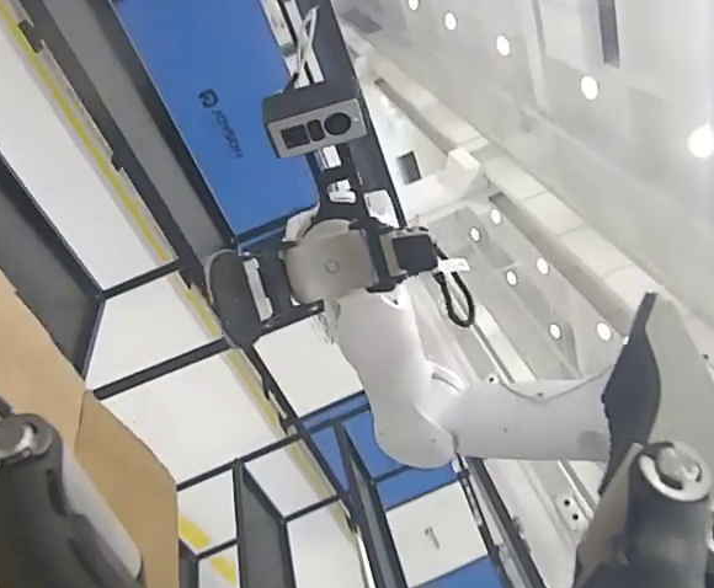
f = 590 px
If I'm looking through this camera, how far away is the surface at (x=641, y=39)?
The camera is separated from the surface at (x=641, y=39) by 190.8 in.
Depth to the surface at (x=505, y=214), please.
The z-distance from the camera to the surface at (x=505, y=214) is 263.2 in.
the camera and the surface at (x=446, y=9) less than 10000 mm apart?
Yes
